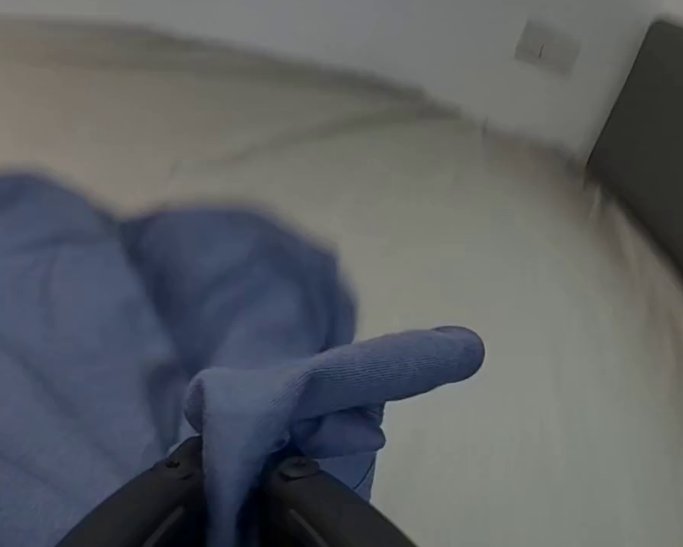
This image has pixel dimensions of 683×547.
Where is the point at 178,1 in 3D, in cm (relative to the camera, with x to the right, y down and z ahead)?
(-37.5, -68.3, 89.0)

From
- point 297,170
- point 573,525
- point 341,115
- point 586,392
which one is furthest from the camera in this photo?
point 341,115

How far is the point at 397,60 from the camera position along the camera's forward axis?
3.334ft

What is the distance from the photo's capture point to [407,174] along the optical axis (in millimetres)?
696

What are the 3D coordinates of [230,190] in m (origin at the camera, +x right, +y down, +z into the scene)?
(-0.132, -0.100, 0.508)

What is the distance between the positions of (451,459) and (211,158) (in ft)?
1.51

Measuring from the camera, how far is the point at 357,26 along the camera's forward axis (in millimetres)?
959

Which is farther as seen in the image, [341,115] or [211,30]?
[211,30]

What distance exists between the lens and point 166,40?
903 mm

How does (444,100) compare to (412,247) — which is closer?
(412,247)

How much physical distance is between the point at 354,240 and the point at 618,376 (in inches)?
15.27

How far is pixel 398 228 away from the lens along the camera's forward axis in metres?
0.56

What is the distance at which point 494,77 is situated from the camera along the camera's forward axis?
103.9cm

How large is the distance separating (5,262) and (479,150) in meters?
0.89

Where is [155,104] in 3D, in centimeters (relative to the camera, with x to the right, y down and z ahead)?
(-29.7, -28.1, 63.2)

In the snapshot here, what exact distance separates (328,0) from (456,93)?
0.41m

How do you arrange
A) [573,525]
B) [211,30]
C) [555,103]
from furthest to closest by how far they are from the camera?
[555,103] > [211,30] > [573,525]

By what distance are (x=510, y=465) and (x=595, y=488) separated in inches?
4.39

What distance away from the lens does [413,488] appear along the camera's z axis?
0.31 metres

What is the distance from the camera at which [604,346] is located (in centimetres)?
52.9

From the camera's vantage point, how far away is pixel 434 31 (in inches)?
38.04

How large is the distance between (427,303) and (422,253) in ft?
0.29

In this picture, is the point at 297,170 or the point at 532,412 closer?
the point at 532,412
